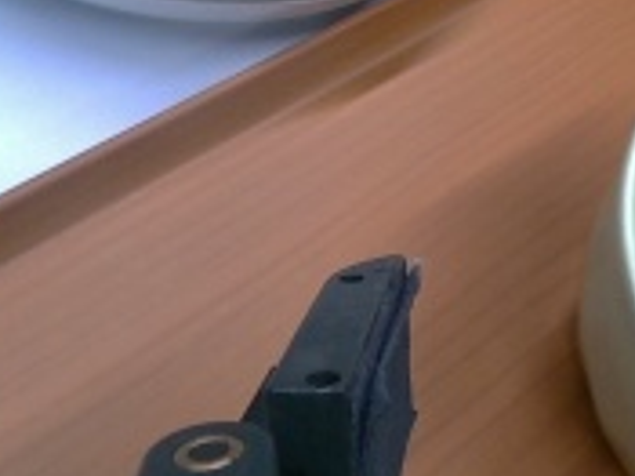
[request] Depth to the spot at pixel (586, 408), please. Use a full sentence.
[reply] The spot at pixel (586, 408) has a depth from the camera of 184 mm.
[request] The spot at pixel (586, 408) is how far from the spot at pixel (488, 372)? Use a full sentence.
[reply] A straight line from the spot at pixel (488, 372) to the spot at pixel (586, 408) would be 27 mm long.
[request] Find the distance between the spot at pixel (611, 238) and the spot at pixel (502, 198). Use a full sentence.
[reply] Taking depth into account, the spot at pixel (611, 238) and the spot at pixel (502, 198) are 70 mm apart.
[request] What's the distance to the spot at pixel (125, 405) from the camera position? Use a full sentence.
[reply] The depth of the spot at pixel (125, 405) is 173 mm.
